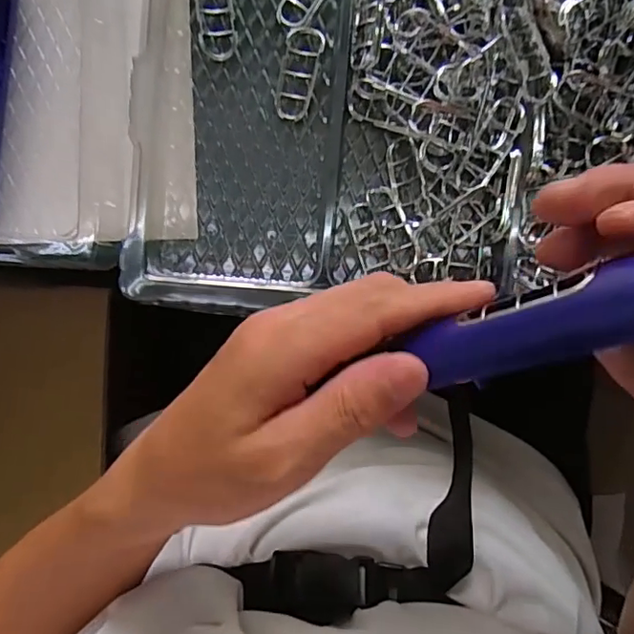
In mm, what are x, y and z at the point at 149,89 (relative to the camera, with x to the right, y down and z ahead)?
(-98, -132, 320)

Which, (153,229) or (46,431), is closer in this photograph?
(153,229)

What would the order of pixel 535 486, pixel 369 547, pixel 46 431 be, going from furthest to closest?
pixel 46 431 > pixel 535 486 > pixel 369 547

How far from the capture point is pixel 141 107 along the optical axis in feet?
1.042

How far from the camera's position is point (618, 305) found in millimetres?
171

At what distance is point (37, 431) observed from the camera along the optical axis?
688 mm

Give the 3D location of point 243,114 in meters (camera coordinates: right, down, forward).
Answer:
(-0.046, -0.123, 0.337)

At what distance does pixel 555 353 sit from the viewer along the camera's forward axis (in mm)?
185

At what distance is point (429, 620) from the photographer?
0.271m

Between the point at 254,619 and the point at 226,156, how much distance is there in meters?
0.259

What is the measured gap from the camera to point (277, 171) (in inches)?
13.27

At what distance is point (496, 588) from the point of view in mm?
308

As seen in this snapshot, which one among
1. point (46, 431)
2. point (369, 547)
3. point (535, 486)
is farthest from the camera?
point (46, 431)

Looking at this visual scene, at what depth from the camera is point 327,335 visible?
0.660 feet

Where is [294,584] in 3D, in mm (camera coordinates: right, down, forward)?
(-13, 148, 295)

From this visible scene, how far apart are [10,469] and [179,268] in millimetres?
490

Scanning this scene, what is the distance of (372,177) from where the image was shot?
0.337 meters

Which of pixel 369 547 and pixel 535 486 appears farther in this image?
pixel 535 486

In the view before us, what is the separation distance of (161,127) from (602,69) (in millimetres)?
248

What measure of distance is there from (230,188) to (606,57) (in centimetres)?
21.9

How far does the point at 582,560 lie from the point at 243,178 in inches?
14.64
